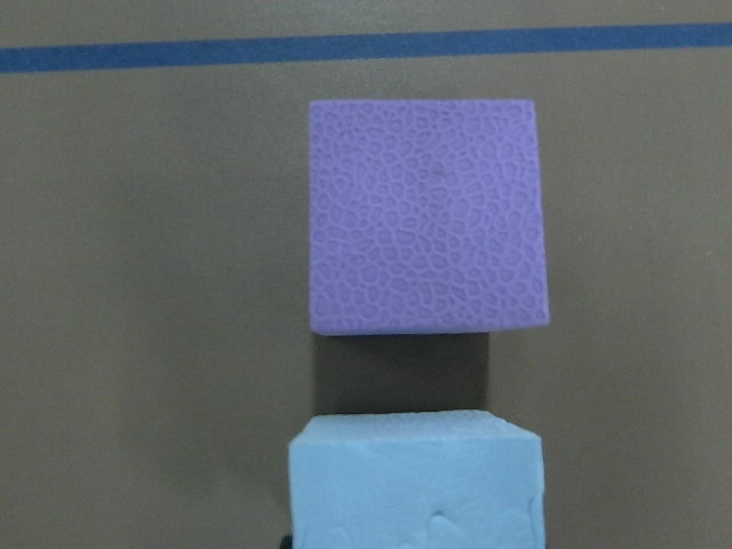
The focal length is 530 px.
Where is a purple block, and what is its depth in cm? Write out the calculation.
Pixel: (428, 222)
Edge pixels: (311, 218), (542, 216)
Apparent size = √((542 - 311)² + (218 - 216)²) = 231 px
True size ≈ 6.1 cm
Distance from the camera = focal length × true size / apparent size = 530 × 6.1 / 231 = 14.0 cm
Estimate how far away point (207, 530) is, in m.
0.185
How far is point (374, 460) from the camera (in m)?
0.126
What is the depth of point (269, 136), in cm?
20.2
